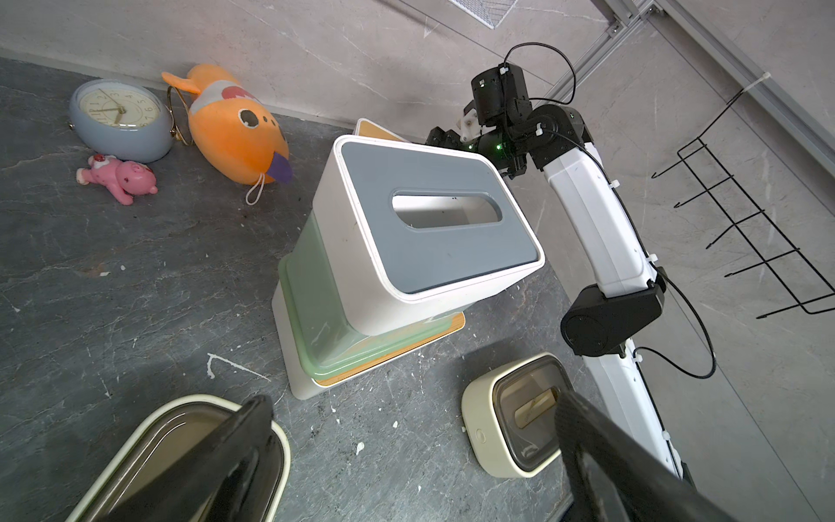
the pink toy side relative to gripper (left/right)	Left
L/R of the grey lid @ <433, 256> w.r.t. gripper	Right
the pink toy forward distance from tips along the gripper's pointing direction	10.2 in
